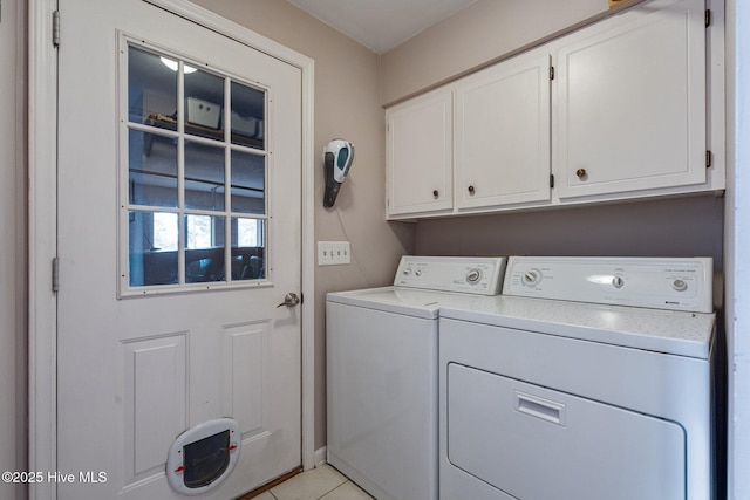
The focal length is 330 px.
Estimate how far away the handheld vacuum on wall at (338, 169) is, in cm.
174.1
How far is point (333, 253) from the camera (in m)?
1.857
